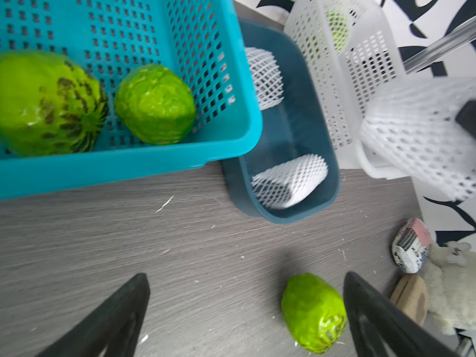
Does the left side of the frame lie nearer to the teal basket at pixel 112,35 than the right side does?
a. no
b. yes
b

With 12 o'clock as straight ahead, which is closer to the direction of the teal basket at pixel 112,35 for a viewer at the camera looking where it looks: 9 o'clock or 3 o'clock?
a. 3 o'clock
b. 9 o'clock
b

